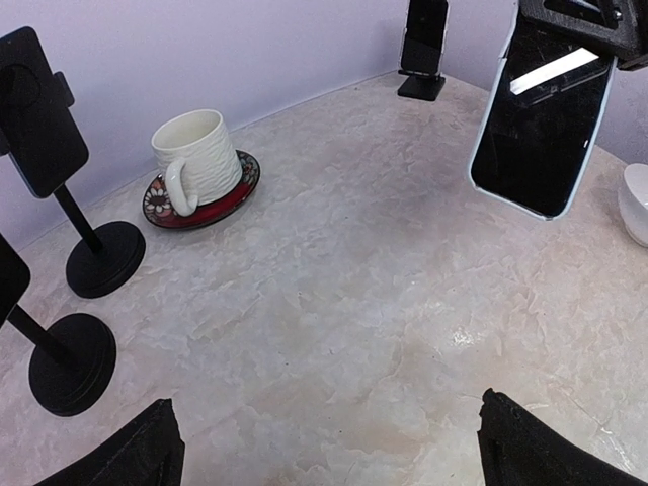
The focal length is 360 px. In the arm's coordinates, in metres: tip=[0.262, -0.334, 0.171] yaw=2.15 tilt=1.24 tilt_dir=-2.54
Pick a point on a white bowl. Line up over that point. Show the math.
White bowl: at (633, 192)
Where the gripper would land: (345, 481)
Offset right in the image: about 0.333 m
Offset up in the image: about 0.205 m
Image right, in the arm's axes = (cos(yaw), sin(yaw)) = (cos(2.15), sin(2.15)) = (-0.547, 0.837)
Image up, in the arm's axes = (-sin(yaw), cos(yaw)) = (-0.837, -0.547)
Move = offset right * image right + offset up * image up = 0.333 * (-0.547, 0.837) + 0.205 * (-0.837, -0.547) = (-0.354, 0.167) m
Goal = tip + move = (0.262, -0.334) + (-0.354, 0.167) = (-0.092, -0.167) m
Length of the move = sqrt((-0.354)^2 + 0.167^2) = 0.391 m
Already lined up (within 0.02 m)? 0.391 >= 0.02, so no
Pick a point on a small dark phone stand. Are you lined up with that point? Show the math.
Small dark phone stand: at (44, 142)
Where the gripper would land: (345, 481)
Offset right in the image: about -0.237 m
Offset up in the image: about 0.197 m
Image right, in the arm's axes = (cos(yaw), sin(yaw)) = (cos(2.15), sin(2.15)) = (-0.547, 0.837)
Image up, in the arm's axes = (-sin(yaw), cos(yaw)) = (-0.837, -0.547)
Move = offset right * image right + offset up * image up = -0.237 * (-0.547, 0.837) + 0.197 * (-0.837, -0.547) = (-0.035, -0.306) m
Goal = tip + move = (0.262, -0.334) + (-0.035, -0.306) = (0.227, -0.640) m
Length of the move = sqrt((-0.035)^2 + (-0.306)^2) = 0.308 m
Lined up (within 0.02 m)? 0.308 >= 0.02, so no
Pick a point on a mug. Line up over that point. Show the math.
Mug: at (198, 164)
Where the gripper would land: (345, 481)
Offset right in the image: about -0.145 m
Offset up in the image: about 0.298 m
Image right, in the arm's axes = (cos(yaw), sin(yaw)) = (cos(2.15), sin(2.15)) = (-0.547, 0.837)
Image up, in the arm's axes = (-sin(yaw), cos(yaw)) = (-0.837, -0.547)
Move = offset right * image right + offset up * image up = -0.145 * (-0.547, 0.837) + 0.298 * (-0.837, -0.547) = (-0.170, -0.284) m
Goal = tip + move = (0.262, -0.334) + (-0.170, -0.284) = (0.092, -0.618) m
Length of the move = sqrt((-0.170)^2 + (-0.284)^2) = 0.331 m
Already lined up (within 0.02 m)? 0.331 >= 0.02, so no
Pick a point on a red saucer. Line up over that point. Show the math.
Red saucer: at (158, 210)
Where the gripper would land: (345, 481)
Offset right in the image: about -0.219 m
Offset up in the image: about 0.296 m
Image right, in the arm's axes = (cos(yaw), sin(yaw)) = (cos(2.15), sin(2.15)) = (-0.547, 0.837)
Image up, in the arm's axes = (-sin(yaw), cos(yaw)) = (-0.837, -0.547)
Move = offset right * image right + offset up * image up = -0.219 * (-0.547, 0.837) + 0.296 * (-0.837, -0.547) = (-0.128, -0.345) m
Goal = tip + move = (0.262, -0.334) + (-0.128, -0.345) = (0.134, -0.679) m
Length of the move = sqrt((-0.128)^2 + (-0.345)^2) = 0.368 m
Already lined up (within 0.02 m)? 0.368 >= 0.02, so no
